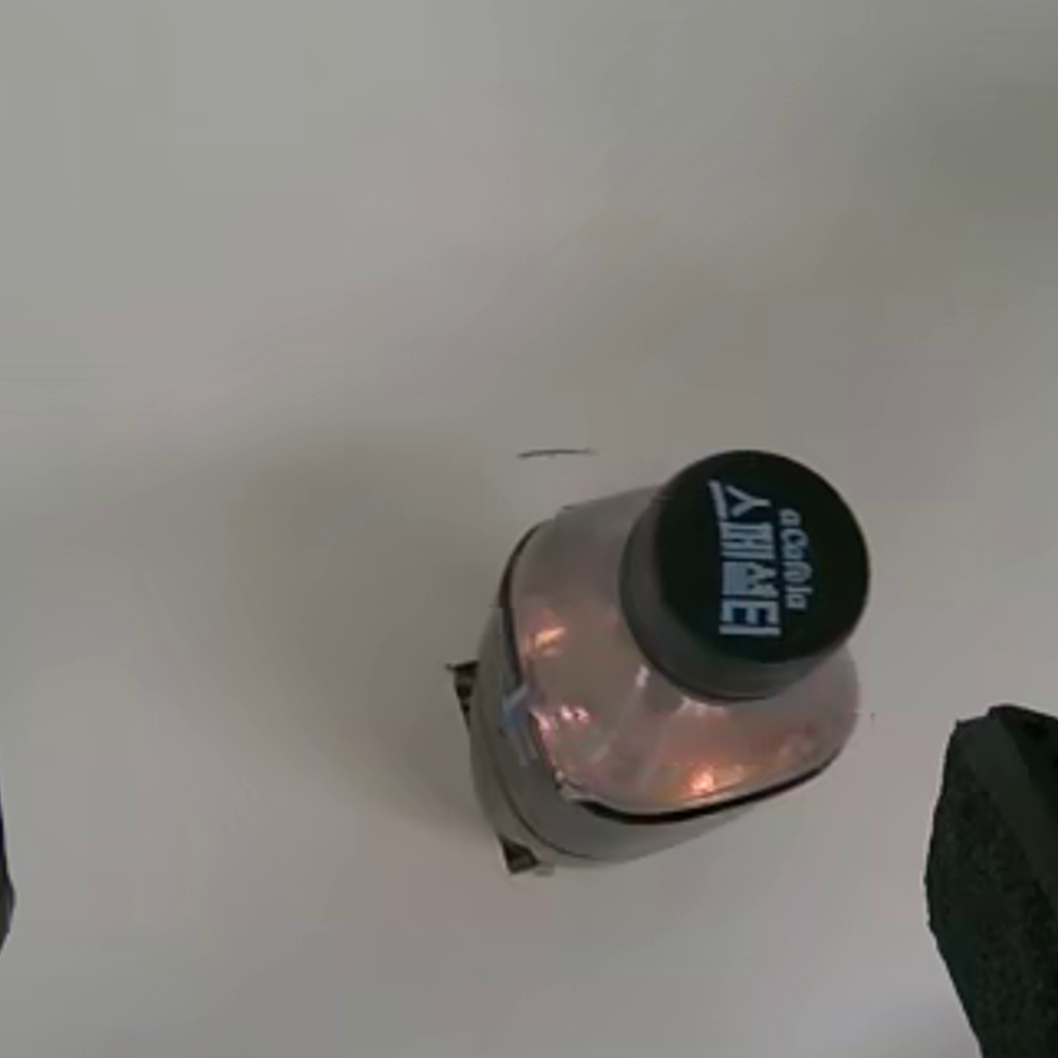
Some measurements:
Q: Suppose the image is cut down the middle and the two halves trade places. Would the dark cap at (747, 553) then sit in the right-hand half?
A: no
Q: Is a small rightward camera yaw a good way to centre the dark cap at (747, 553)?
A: yes
